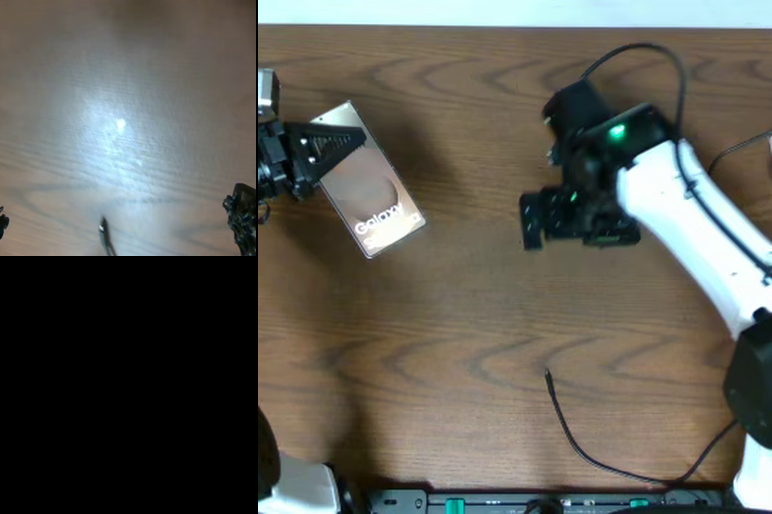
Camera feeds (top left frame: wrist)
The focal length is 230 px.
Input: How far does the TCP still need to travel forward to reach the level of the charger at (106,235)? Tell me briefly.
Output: Around 0.125 meters forward.
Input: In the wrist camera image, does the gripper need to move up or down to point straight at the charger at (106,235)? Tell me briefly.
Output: Down, in its own frame.
